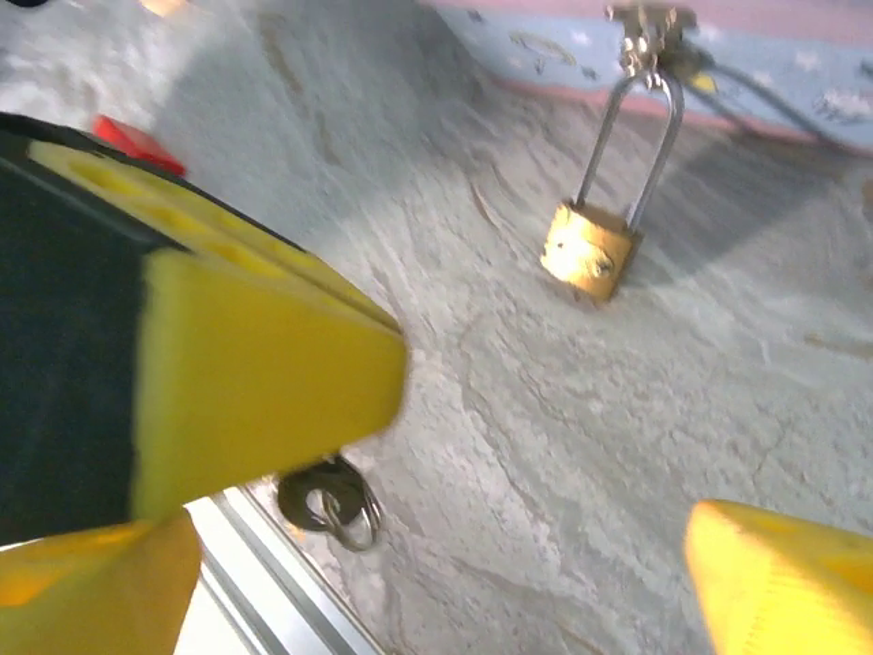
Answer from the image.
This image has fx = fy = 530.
**Question:** If the small red block at 137,141 were moved to exactly where the brass padlock is, would it look bigger in the photo?
**Answer:** Yes

**Question:** Judged from the camera's view, is the sentence 'the brass padlock is not on the gripper's right' false or true?
**Answer:** False

**Question:** In a sideways sweep starting at the far right edge of the camera view, does the gripper line up with the brass padlock after or before its current spot?
**Answer:** Before

**Question:** For which would a laser rangefinder at the camera measure a longer light flight time: the brass padlock or the small red block at 137,141?
**Answer:** The small red block

**Question:** If you rotated this photo by 180 degrees, would the small red block at 137,141 be the higher of the two, compared with the brass padlock?
**Answer:** No

